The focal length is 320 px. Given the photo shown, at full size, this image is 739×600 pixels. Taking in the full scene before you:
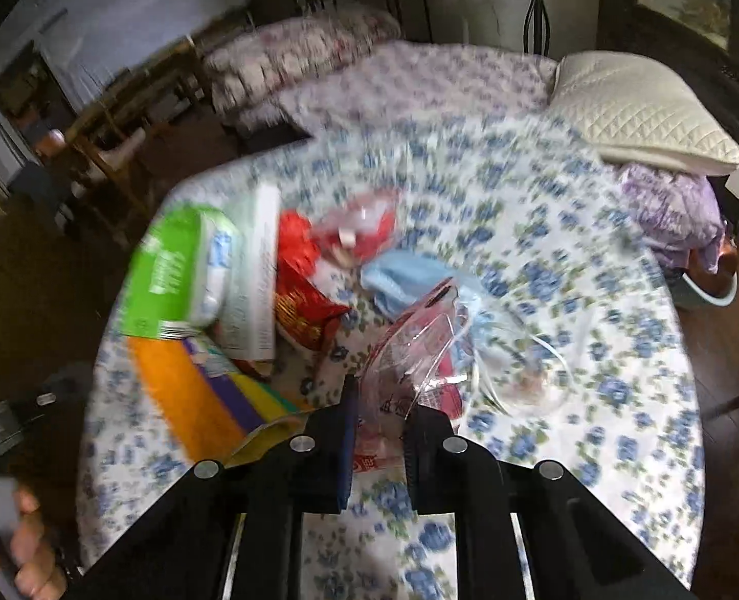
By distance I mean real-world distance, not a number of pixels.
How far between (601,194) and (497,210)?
0.097 meters

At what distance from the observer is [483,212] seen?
208 millimetres

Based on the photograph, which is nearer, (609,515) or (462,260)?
(609,515)

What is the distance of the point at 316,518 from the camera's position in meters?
0.132

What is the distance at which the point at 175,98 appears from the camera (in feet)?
7.142

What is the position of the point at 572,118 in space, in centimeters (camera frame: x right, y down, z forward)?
(31.7, -29.1, 36.1)

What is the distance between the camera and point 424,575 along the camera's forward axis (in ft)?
0.348

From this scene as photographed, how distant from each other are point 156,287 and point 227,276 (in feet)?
0.144

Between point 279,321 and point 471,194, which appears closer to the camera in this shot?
point 279,321

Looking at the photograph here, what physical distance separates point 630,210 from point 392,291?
0.686ft

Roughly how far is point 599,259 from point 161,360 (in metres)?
0.266

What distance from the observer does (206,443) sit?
112 millimetres

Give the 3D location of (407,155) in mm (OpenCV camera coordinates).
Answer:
(33, -129, 260)

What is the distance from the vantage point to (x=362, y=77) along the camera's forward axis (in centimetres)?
89.6

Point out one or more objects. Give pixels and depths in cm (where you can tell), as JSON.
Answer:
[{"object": "clear pink wrapper", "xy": [413, 351]}, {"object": "red bag", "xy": [300, 290], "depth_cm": 17.2}]

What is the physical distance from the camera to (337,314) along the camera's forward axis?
160mm

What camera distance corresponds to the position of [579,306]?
15.5cm

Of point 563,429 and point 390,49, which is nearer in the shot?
point 563,429
